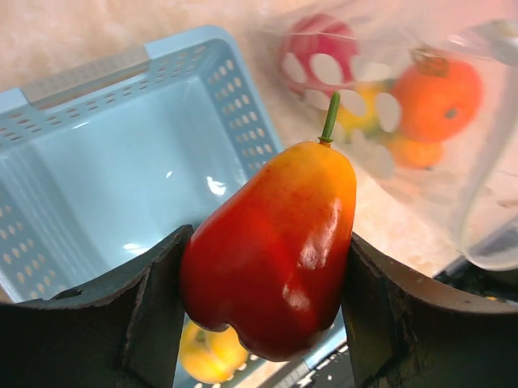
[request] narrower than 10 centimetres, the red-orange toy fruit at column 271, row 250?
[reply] yes
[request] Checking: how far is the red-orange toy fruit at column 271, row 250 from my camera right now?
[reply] 100 millimetres
